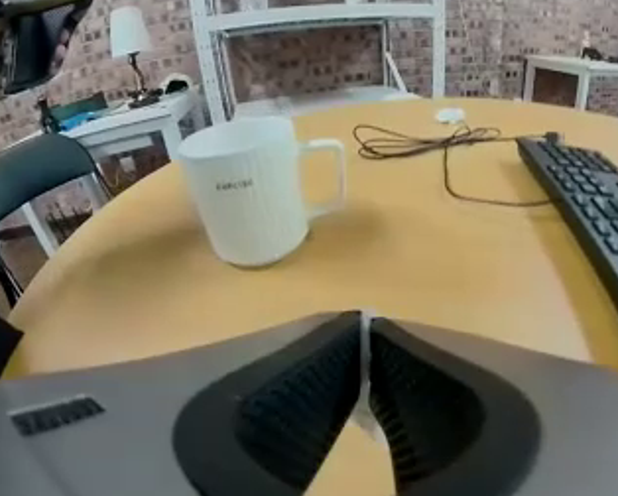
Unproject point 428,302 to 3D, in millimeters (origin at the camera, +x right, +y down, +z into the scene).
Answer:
(73, 36, 180)

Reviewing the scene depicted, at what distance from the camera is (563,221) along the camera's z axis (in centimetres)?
19.7

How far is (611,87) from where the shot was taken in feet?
5.238

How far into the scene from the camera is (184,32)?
1.314 metres

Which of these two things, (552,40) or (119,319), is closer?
(119,319)

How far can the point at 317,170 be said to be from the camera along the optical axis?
36.2cm

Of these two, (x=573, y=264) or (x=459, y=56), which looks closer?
(x=573, y=264)

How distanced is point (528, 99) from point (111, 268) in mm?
2467

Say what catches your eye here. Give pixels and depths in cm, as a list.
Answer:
- mug [254, 187]: 19.8 cm

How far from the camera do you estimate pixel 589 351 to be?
11.9 cm

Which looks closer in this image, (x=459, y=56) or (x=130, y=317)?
(x=130, y=317)

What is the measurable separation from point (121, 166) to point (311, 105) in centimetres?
123.9

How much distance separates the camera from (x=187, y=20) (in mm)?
1277

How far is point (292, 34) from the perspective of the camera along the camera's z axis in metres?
1.342

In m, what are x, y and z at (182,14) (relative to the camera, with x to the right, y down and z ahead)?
(-0.737, -1.162, 1.254)

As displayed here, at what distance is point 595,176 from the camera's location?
19.9 cm

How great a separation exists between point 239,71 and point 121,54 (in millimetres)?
715

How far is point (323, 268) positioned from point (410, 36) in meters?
1.771
